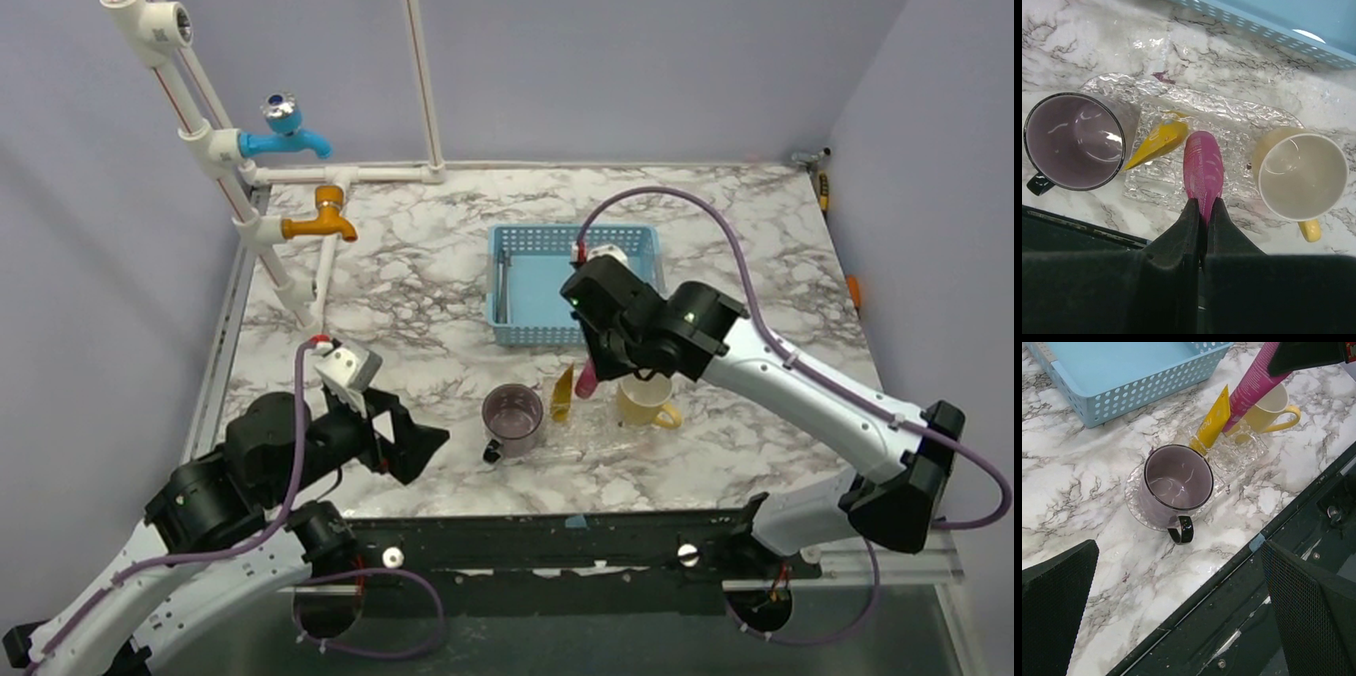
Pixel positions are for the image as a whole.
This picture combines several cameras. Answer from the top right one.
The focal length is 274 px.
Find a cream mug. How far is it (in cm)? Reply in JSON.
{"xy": [1300, 175], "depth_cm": 31.6}
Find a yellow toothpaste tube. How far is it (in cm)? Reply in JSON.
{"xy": [1156, 142], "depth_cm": 20.2}
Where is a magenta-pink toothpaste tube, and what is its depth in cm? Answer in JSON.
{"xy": [1202, 170], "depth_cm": 15.8}
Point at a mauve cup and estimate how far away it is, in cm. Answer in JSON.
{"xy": [1075, 142], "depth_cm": 31.0}
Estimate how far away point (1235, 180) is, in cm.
34.8
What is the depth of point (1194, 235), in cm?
9.2
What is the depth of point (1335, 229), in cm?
37.1
